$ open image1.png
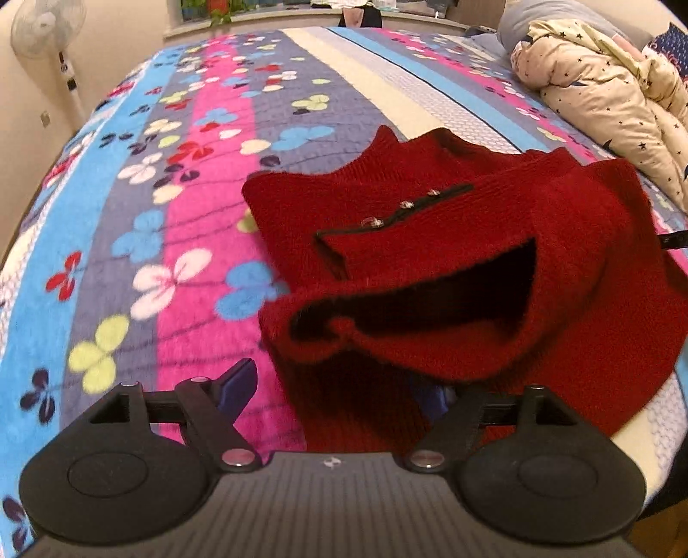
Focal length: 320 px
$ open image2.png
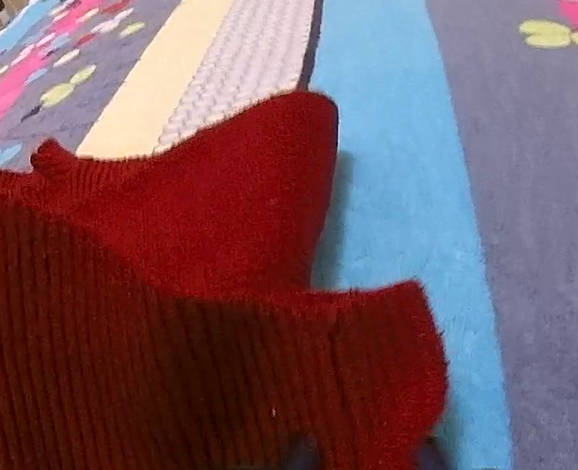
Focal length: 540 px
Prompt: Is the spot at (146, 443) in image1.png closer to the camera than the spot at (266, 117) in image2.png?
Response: yes

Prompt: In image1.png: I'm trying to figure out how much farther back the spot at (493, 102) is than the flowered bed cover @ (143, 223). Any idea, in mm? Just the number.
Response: 301

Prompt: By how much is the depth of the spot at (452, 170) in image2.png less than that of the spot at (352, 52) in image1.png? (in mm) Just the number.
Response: 480

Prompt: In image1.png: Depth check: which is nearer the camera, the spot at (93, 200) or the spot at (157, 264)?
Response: spot at (157, 264)

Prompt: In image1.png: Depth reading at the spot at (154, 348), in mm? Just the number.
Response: 212

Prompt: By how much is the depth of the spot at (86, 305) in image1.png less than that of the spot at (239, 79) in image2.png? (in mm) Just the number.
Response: 218

